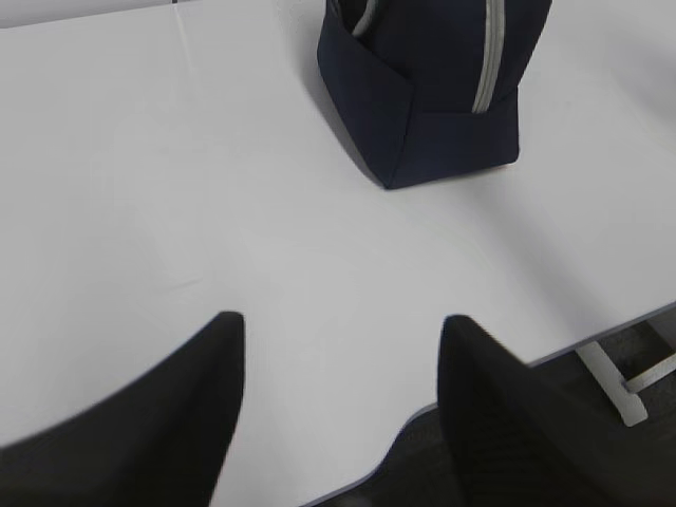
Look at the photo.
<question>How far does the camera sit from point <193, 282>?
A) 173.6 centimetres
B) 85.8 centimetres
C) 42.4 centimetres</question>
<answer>C</answer>
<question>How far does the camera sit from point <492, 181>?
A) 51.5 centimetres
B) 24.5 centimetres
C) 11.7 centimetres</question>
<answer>A</answer>
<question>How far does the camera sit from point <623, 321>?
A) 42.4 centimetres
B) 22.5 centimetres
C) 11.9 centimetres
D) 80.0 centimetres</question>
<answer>A</answer>
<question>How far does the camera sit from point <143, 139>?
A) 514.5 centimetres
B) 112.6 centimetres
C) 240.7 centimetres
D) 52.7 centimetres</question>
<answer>D</answer>
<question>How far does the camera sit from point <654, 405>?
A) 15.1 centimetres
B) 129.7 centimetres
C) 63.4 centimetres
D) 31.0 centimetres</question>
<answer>B</answer>
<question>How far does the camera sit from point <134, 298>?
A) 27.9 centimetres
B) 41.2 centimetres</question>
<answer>B</answer>
